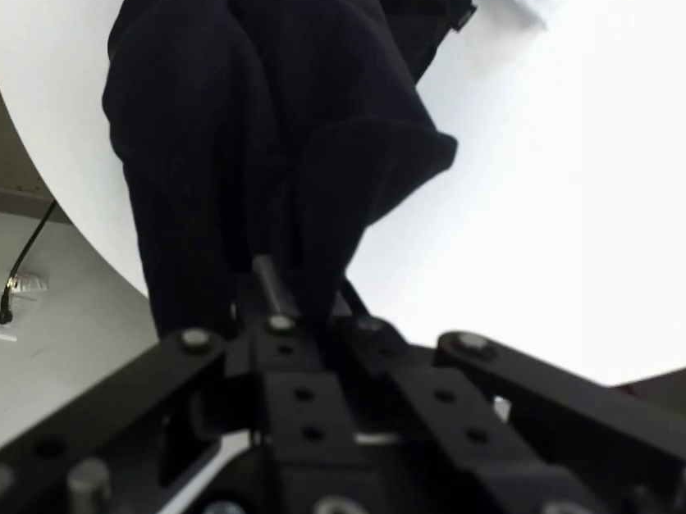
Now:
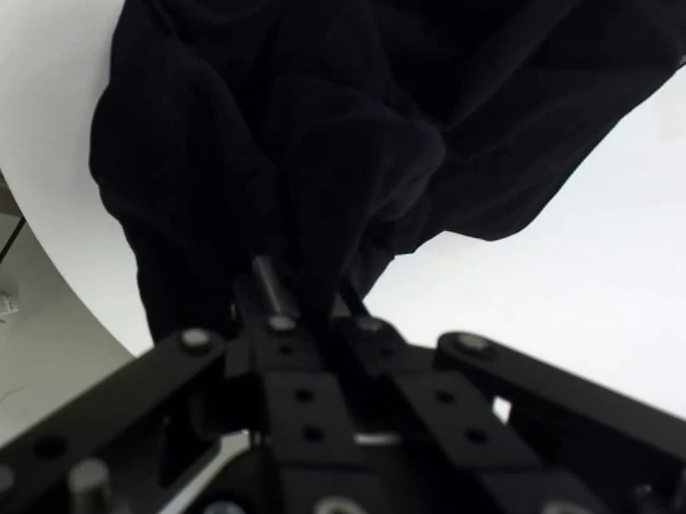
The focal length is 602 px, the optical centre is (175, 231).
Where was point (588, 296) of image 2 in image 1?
[454, 204]
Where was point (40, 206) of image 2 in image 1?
[46, 156]
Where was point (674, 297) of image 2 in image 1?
[518, 201]
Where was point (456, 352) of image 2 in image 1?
on the gripper
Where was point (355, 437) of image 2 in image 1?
on the gripper
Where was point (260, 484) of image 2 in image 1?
on the gripper
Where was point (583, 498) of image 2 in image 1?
on the gripper
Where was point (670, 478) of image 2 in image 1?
on the gripper
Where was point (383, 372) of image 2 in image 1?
on the gripper
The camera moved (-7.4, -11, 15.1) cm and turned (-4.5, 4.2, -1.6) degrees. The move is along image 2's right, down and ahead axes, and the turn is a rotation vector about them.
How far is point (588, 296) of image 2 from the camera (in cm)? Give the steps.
Same point in image 1: (454, 204)
Lens distortion: small
Without the rotation = (454, 204) rotated by (4.5, -4.2, 1.6) degrees = (405, 165)
Shift in x = 405 - 588 = -183 px
Pixels from centre = 405 - 175 = 230 px
Depth = (focal length * move right - pixels from centre * move ahead) / shift = (602 * (-7.4) - 230 * 15.1) / (-183) = (-4454.8 - 3473) / (-183) = -7927.8 / (-183) = 43.3 cm
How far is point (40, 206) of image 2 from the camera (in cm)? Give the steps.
Same point in image 1: (46, 156)
Lens distortion: small
Without the rotation = (46, 156) rotated by (4.5, -4.2, 1.6) degrees = (0, 101)
Shift in y = 101 - 206 = -105 px
Pixels from centre = 101 - 231 = -130 px
Depth = (focal length * move down - pixels from centre * move ahead) / shift = (602 * (-11) - (-130) * 15.1) / (-105) = (-6622 - (-1963)) / (-105) = -4659 / (-105) = 44.4 cm
